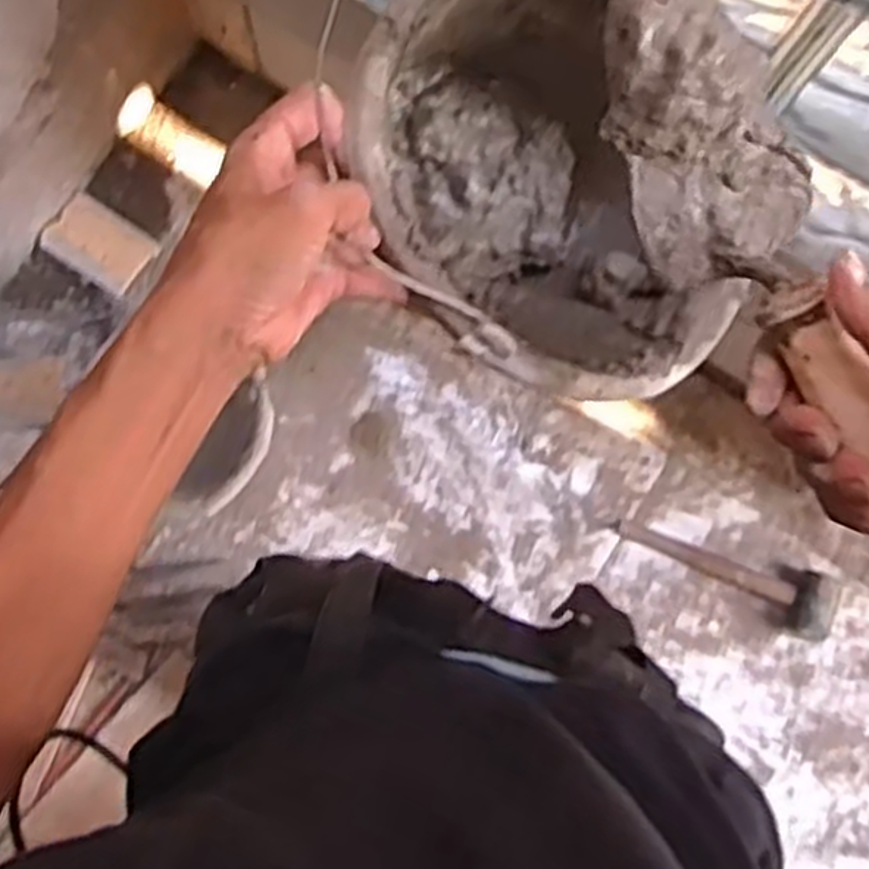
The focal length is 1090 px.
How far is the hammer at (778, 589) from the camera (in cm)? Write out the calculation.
Edge pixels: (611, 530), (836, 605)
True size parallel to the image plane ~ 30.0 cm
Size in the image = sqrt((836 - 611)**2 + (605 - 530)**2) = 237 px
Distance = focal length * true size / size in the image = 1090 * 30.0 / 237 = 138.0 cm
